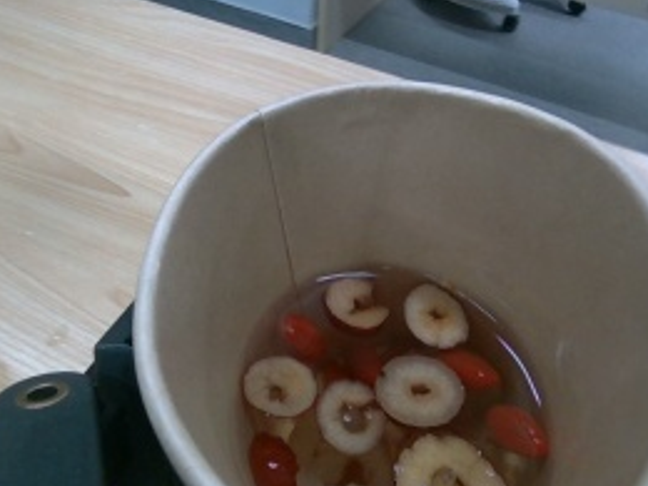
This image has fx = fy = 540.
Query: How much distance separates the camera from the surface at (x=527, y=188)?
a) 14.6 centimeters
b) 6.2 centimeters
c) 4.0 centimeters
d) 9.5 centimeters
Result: d) 9.5 centimeters
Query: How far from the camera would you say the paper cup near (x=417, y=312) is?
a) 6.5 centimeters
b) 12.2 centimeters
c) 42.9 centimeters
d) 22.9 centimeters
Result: b) 12.2 centimeters
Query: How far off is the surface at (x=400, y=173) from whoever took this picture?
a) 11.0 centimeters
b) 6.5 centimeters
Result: a) 11.0 centimeters
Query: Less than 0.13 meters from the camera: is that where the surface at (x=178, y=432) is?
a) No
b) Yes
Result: b) Yes
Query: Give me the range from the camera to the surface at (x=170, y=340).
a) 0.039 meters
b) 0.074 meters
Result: b) 0.074 meters
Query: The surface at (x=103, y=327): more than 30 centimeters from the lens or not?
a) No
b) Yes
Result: a) No
